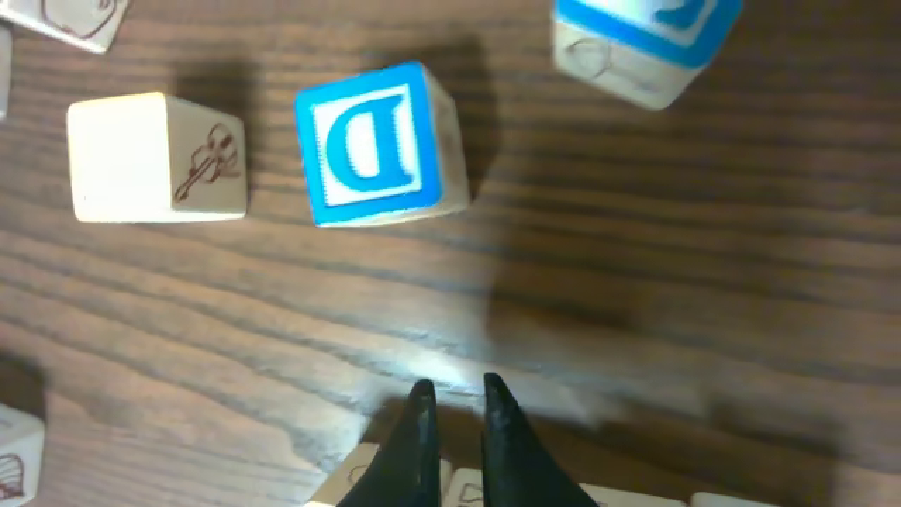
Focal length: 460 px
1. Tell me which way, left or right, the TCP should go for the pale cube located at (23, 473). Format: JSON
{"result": "left"}
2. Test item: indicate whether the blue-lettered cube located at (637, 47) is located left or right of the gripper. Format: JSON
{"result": "right"}
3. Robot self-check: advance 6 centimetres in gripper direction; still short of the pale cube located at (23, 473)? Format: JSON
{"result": false}
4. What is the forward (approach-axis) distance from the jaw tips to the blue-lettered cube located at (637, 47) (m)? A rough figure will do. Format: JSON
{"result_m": 0.02}
